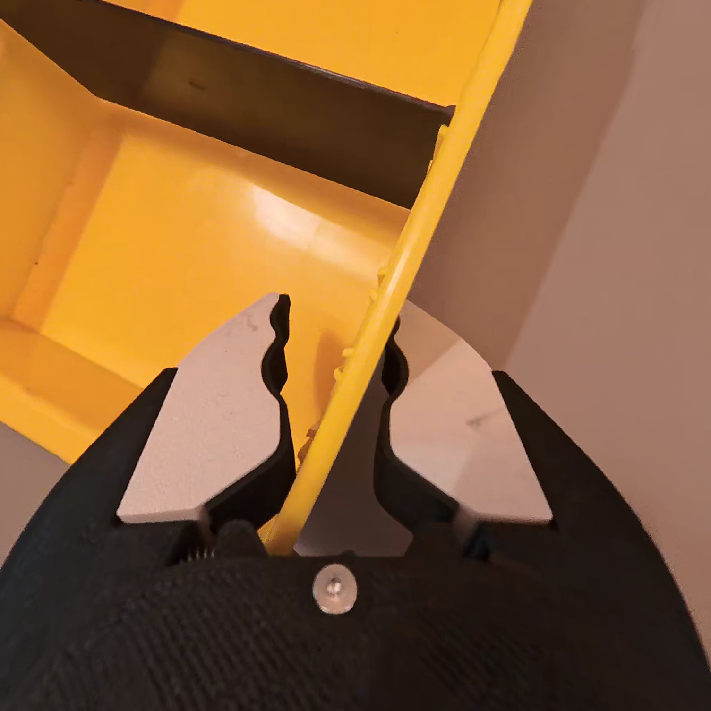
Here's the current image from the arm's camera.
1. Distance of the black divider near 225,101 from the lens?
approximately 5.3 in
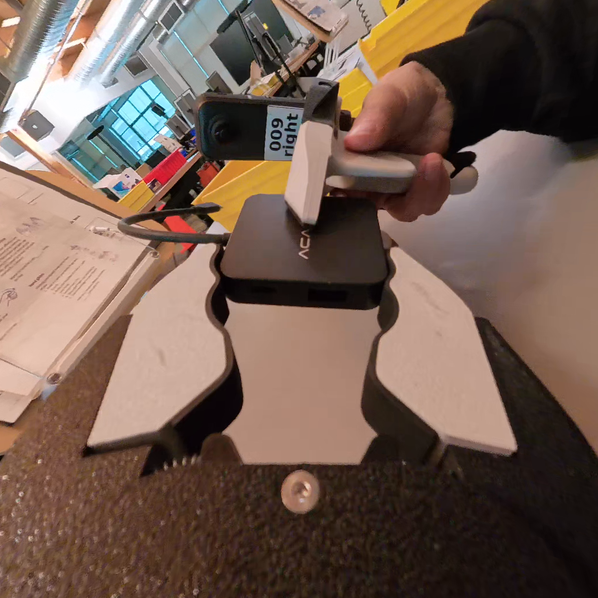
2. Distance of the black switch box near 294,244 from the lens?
approximately 4.8 in
